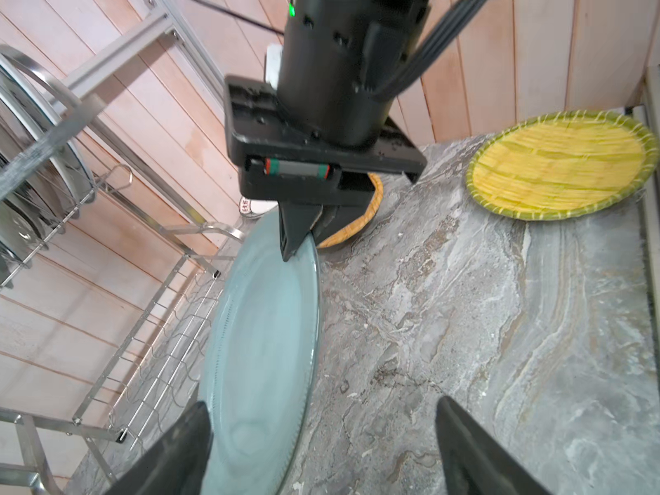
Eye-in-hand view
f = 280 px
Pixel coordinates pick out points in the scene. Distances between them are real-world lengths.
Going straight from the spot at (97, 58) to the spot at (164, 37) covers sixteen centimetres.
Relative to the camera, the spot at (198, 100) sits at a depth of sixty-six centimetres.
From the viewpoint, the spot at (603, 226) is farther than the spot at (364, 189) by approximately fifteen centimetres.
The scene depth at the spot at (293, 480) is twenty-nine centimetres.
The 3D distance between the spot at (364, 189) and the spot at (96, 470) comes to sixty-two centimetres.
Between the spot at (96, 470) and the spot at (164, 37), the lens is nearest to the spot at (96, 470).
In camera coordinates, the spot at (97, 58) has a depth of forty-nine centimetres.
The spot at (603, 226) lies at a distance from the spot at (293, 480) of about forty-one centimetres.
